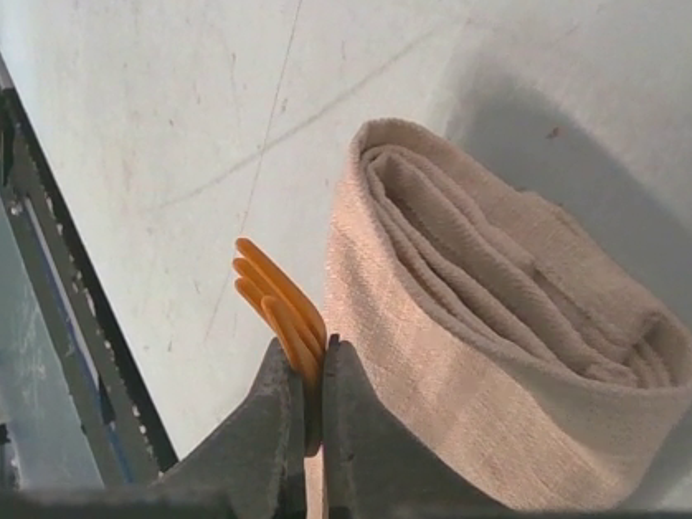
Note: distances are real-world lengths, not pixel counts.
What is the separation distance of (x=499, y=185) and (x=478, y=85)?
28 millimetres

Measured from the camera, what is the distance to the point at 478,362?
0.151 m

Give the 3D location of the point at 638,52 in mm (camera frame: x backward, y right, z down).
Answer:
(-137, 55, -39)

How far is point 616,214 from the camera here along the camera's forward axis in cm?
14.6

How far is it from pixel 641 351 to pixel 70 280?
1.504 feet

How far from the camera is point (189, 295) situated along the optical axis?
1.113ft

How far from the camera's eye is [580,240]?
149mm

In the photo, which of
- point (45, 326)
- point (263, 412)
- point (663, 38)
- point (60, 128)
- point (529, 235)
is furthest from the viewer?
point (45, 326)

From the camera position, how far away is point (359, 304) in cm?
18.1

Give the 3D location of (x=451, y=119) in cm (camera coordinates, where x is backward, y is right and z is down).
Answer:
(-18.0, 2.6, -3.5)

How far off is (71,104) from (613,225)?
0.394 metres

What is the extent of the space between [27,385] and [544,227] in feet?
2.287

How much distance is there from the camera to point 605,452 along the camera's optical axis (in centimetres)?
13.4

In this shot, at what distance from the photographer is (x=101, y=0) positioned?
0.375m

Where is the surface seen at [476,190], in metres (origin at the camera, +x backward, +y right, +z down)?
(-0.161, 0.029, -0.015)

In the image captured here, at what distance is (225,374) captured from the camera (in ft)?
1.049

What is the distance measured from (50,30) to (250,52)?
0.272 metres

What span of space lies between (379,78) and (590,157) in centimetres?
7.2

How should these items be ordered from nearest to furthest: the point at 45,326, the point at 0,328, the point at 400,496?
1. the point at 400,496
2. the point at 45,326
3. the point at 0,328

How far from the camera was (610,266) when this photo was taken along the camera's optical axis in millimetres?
144

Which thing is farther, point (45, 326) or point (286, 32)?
point (45, 326)

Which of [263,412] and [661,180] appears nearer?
[263,412]

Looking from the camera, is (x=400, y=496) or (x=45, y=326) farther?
(x=45, y=326)
